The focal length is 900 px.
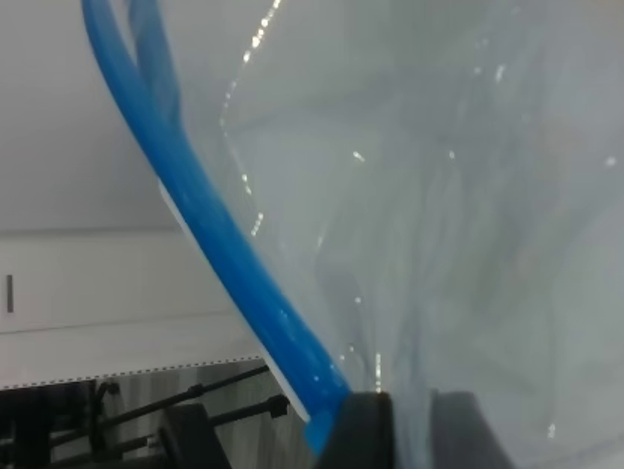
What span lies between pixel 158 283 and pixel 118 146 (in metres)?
0.501

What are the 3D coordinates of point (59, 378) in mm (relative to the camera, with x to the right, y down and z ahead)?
(-379, 216, 1407)

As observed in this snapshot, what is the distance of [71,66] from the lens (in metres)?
0.840

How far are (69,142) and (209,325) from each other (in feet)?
1.849

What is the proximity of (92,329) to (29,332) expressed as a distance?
0.300 ft

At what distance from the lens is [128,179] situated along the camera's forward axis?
0.972m

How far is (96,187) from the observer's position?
0.973m

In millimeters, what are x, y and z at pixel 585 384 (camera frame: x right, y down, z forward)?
(92, 50, 301)

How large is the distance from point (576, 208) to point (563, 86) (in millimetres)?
42

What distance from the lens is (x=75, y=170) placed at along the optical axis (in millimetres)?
949

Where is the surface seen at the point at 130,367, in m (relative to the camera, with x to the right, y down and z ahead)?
(-0.277, 0.203, 1.414)

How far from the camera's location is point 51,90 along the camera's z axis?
0.859m

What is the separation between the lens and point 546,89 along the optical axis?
31.1 cm

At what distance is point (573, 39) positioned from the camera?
0.993 feet

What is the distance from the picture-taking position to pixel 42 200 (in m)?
0.980

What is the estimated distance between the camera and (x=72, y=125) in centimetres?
89.9

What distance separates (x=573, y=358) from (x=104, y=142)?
700mm
